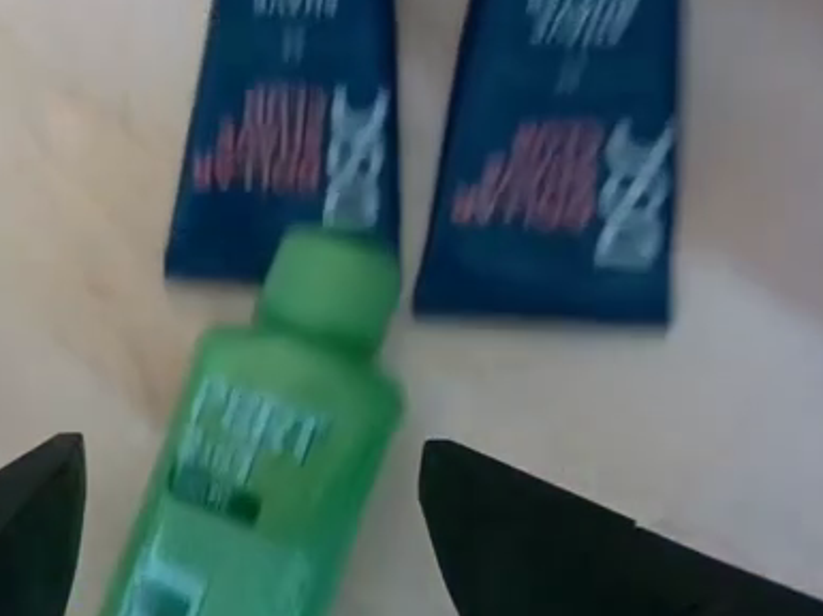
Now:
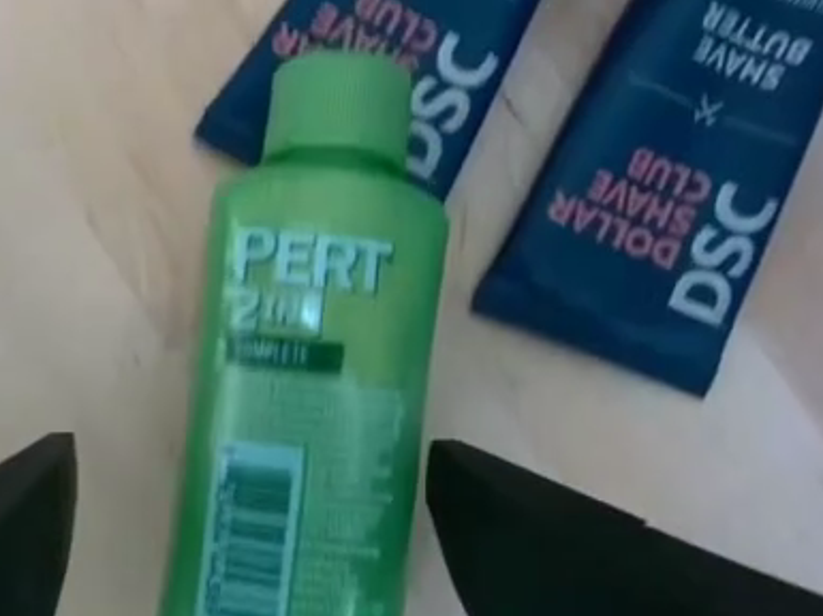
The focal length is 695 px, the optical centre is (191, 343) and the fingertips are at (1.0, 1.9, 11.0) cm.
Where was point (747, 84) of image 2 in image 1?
[594, 42]
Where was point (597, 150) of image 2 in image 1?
[479, 143]
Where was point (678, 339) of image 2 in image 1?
[617, 288]
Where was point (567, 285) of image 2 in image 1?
[494, 268]
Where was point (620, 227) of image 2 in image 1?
[528, 202]
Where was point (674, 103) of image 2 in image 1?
[532, 87]
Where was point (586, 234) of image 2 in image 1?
[494, 223]
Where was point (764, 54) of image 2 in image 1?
[602, 6]
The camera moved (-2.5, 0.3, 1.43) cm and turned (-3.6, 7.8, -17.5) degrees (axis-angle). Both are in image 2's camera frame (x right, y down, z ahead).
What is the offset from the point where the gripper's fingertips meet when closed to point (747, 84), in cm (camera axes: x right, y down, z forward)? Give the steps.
Match in image 1: (594, 42)
Lens distortion: small
Corrected for the turn = (594, 42) rotated by (3.6, -7.8, 17.5) degrees = (557, 130)
Parallax in x = 557 − 747 = -190 px
Pixels from centre = 557 − 191 = 366 px
Depth = (focal length × move right − pixels from centre × move ahead) ÷ parallax = (695 × (-2.5) − 366 × 1.43) ÷ (-190) = (-1737.5 − 523.38) ÷ (-190) = -2260.88 ÷ (-190) = 11.9 cm
Right of the camera ≈ 9.7 cm
Down from the camera ≈ -4.5 cm
Offset = (right, down, depth) − fingertips = (9.7, -4.5, 11.9) − (1.0, 1.9, 11.0) = (8.7, -6.4, 0.9) cm
Between the fingers? no
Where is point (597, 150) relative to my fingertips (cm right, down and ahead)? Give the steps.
Match in image 1: (479, 143)
Lens distortion: small
Corrected for the turn = (479, 143) rotated by (3.6, -7.8, 17.5) degrees = (429, 186)
Parallax in x = 429 − 597 = -168 px
Pixels from centre = 429 − 191 = 238 px
Depth = (focal length × move right − pixels from centre × move ahead) ÷ parallax = (695 × (-2.5) − 238 × 1.43) ÷ (-168) = (-1737.5 − 340.34) ÷ (-168) = -2077.84 ÷ (-168) = 12.4 cm
Right of the camera = (x − centre x) × depth ÷ focal length = (597 − 191) × 12.4 ÷ 695 = 7.2 cm
Down from the camera = (y − centre y) × depth ÷ focal length = (150 − 343) × 12.4 ÷ 695 = -3.4 cm
Offset = (right, down, depth) − fingertips = (7.2, -3.4, 12.4) − (1.0, 1.9, 11.0) = (6.2, -5.3, 1.4) cm
Between the fingers? no
